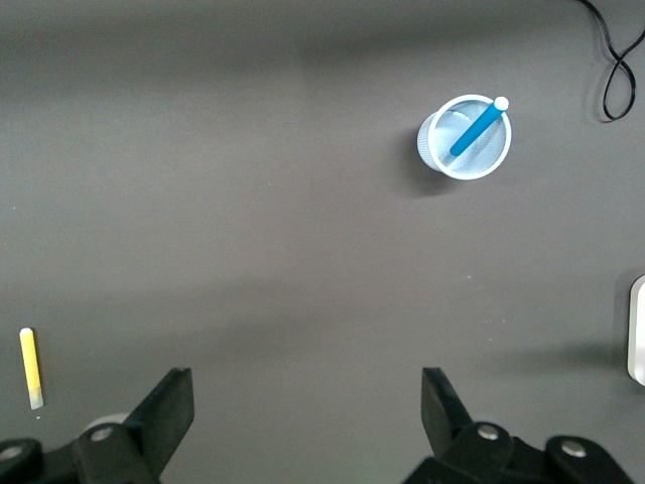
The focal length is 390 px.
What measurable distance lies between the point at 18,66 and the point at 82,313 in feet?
1.16

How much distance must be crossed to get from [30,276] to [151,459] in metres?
0.60

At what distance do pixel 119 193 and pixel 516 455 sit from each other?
1.902ft

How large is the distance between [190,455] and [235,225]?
39.0 cm

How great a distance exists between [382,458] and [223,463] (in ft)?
0.85

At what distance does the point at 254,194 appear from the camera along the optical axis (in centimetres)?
54.3

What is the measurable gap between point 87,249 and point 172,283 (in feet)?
0.44

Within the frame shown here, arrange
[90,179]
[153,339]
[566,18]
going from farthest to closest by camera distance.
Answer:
[153,339]
[90,179]
[566,18]

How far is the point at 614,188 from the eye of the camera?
0.52 metres

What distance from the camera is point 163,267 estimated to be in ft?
1.87

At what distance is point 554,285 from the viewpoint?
0.55 m

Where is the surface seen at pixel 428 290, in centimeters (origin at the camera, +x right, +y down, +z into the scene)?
(14.9, 6.8, 56.1)

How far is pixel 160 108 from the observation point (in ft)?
1.72

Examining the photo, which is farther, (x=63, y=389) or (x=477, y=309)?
(x=63, y=389)

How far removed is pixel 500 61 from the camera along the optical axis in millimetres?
499

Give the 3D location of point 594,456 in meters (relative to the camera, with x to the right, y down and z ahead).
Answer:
(0.063, 0.050, 0.091)

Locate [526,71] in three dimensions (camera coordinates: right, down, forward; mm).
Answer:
(260, -223, 500)

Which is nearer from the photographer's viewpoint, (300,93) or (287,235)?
(300,93)

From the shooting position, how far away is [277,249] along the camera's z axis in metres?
0.56

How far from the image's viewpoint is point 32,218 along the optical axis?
56.2cm

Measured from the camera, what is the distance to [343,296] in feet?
1.86

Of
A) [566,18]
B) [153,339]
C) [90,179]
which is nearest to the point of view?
[566,18]

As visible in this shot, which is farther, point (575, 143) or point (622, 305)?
point (622, 305)
